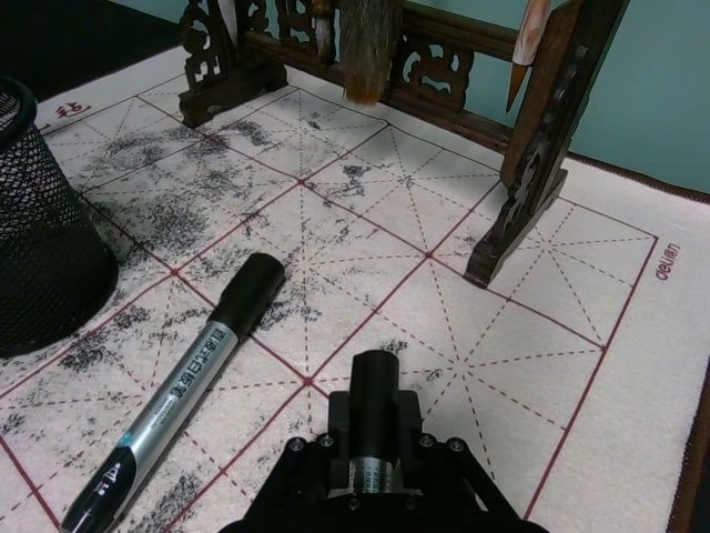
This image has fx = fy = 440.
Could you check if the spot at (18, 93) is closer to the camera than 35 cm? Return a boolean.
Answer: True
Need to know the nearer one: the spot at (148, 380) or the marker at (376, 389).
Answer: The marker at (376, 389)
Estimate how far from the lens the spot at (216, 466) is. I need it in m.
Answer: Approx. 0.170 m
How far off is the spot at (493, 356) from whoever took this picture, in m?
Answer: Approx. 0.202 m
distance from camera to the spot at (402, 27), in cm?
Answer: Approx. 22.2 cm
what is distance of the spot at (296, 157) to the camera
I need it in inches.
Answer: Approx. 12.1 in
